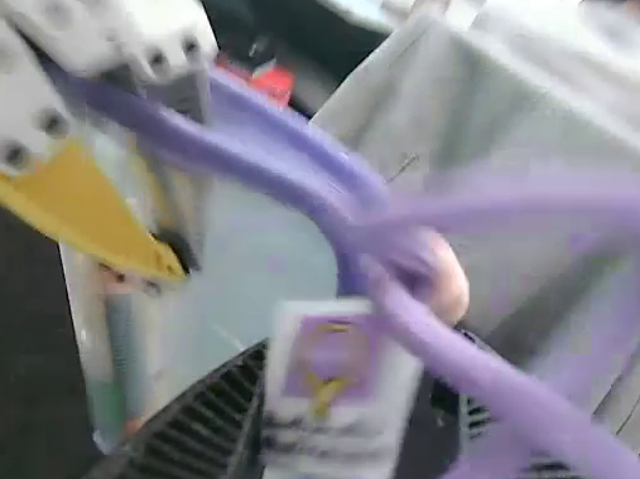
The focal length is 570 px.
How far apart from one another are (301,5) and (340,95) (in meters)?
2.269

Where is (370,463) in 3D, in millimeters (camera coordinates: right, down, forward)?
(13, 56, 140)

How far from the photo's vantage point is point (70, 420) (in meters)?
0.323

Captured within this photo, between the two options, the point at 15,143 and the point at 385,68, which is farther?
the point at 385,68

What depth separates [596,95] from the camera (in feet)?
2.804

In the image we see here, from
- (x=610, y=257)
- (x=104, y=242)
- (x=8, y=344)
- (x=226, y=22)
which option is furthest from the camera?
(x=226, y=22)

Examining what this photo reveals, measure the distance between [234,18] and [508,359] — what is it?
1815 millimetres

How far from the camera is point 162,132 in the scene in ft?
0.565

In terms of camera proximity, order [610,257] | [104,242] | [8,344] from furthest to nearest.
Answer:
[610,257] > [8,344] > [104,242]

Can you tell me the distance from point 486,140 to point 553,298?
0.733 feet

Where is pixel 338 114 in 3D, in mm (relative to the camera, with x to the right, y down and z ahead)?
(27, -178, 808)

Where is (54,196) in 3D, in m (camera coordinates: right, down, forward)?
(-0.068, -0.011, 0.150)

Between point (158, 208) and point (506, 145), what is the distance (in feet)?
1.953

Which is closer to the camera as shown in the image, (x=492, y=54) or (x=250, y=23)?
(x=492, y=54)

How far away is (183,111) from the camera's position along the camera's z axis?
0.179 m

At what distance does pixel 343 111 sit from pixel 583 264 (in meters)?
0.379

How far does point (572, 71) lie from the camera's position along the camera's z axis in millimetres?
877

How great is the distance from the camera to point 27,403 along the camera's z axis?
0.321m

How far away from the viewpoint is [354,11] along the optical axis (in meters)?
2.364

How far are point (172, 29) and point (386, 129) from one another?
2.124 ft

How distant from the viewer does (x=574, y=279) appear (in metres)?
0.714

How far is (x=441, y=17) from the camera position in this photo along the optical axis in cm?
74.8

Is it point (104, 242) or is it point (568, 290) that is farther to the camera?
point (568, 290)
